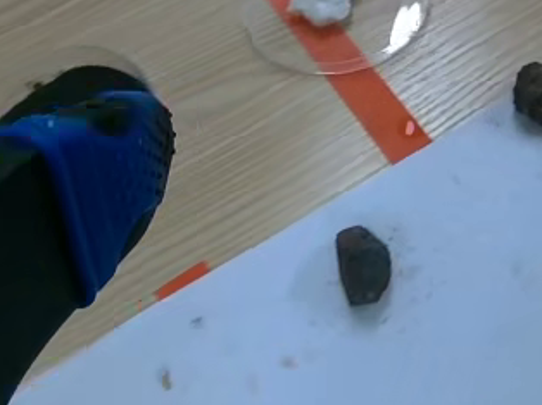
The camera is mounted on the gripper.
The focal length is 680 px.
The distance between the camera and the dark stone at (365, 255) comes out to 23.7 cm.
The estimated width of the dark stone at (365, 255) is 1.9 cm.
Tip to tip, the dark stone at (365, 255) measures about 2.7 cm.
